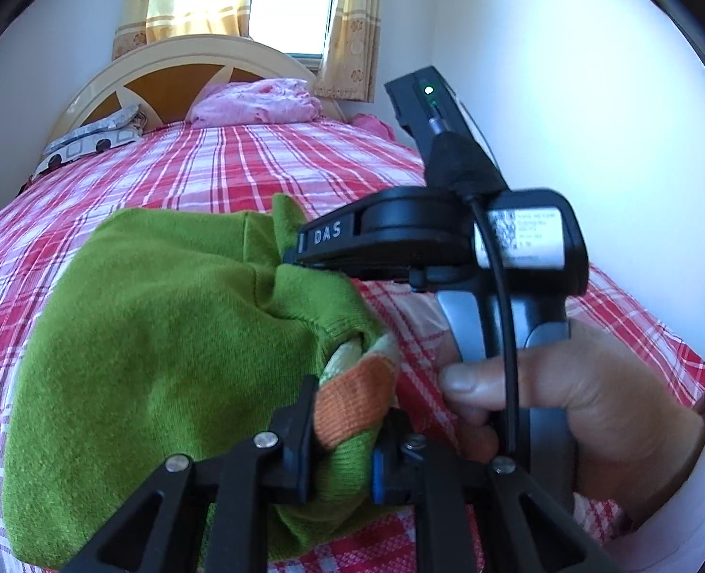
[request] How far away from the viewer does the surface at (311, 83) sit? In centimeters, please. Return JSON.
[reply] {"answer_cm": 135.4}
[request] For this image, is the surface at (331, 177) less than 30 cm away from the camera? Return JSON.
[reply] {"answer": false}
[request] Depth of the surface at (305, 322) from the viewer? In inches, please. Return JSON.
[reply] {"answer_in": 5.0}
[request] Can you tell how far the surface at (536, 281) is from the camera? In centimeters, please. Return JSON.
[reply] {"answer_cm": 7.8}
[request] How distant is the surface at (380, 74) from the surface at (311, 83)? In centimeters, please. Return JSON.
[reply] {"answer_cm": 48.9}
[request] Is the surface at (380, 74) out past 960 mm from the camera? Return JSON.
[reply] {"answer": true}
